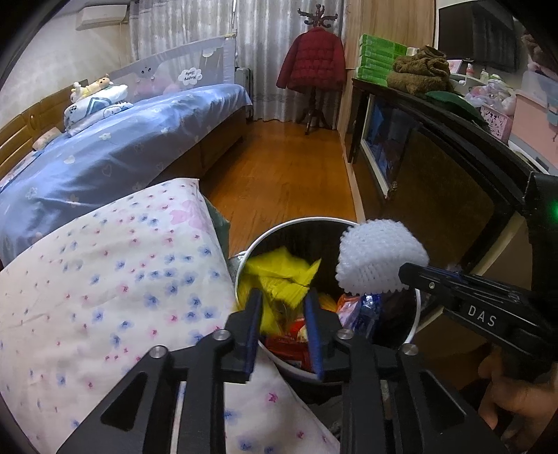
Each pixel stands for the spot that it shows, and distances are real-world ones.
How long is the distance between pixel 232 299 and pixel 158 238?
121 millimetres

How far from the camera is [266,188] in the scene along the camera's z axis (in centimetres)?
114.6

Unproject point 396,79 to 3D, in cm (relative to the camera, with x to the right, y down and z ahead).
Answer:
(48.6, -70.0, 66.0)

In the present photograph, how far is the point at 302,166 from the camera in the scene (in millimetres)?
1352

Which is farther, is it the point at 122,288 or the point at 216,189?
the point at 216,189

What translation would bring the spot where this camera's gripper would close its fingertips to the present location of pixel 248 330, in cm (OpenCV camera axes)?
(-1.4, 0.2, -4.5)

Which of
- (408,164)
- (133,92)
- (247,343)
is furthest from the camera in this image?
(133,92)

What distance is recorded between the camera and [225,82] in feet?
4.253

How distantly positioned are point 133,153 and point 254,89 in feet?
5.991

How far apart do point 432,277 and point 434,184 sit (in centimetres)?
28.4

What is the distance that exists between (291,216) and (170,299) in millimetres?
848

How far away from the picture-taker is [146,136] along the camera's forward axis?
0.557m

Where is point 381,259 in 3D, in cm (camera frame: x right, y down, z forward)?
(8.3, 1.4, 17.5)

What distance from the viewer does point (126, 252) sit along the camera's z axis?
0.678ft

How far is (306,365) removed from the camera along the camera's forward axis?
16.3 centimetres

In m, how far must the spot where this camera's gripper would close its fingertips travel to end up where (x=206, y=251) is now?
0.120

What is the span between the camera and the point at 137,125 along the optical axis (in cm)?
53.8

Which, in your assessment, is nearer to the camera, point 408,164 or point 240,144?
point 408,164

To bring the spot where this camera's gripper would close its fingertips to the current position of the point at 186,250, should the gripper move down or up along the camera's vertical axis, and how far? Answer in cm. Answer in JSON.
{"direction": "up", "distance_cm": 2.7}

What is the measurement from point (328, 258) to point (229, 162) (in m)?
1.233

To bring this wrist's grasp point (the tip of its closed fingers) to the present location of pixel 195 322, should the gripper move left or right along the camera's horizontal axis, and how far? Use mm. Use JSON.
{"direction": "left", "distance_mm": 72}

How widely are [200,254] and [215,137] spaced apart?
1115 mm

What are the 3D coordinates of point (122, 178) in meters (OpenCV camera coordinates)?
(-0.460, -0.182, 0.486)

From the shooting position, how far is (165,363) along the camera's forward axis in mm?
63

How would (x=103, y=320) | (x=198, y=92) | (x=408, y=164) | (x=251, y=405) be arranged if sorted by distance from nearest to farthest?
1. (x=251, y=405)
2. (x=103, y=320)
3. (x=408, y=164)
4. (x=198, y=92)

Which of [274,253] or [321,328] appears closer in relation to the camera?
[321,328]

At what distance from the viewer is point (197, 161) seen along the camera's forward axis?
38.01 inches
